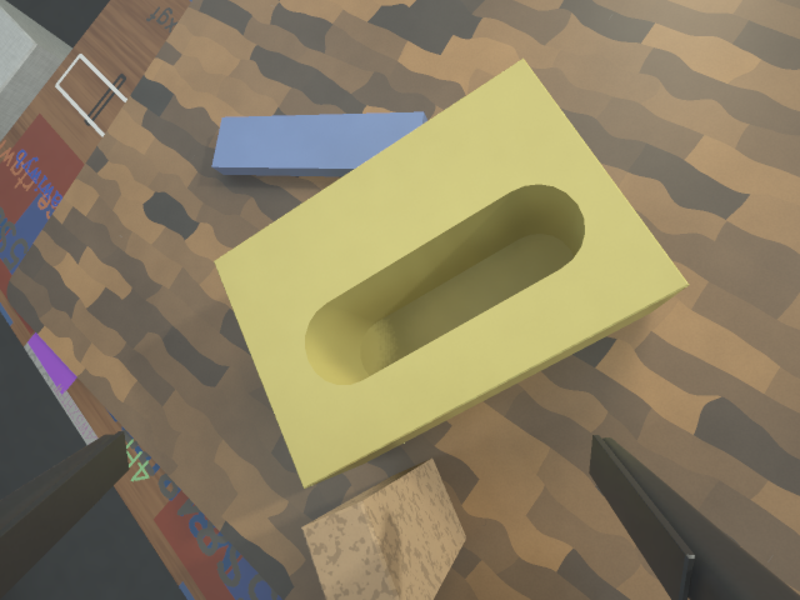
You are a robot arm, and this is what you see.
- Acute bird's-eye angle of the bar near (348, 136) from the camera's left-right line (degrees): 9
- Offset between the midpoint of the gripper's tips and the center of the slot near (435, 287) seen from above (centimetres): 4.8
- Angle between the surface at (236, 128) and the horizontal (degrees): 0
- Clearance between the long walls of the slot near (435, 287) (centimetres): 3.2
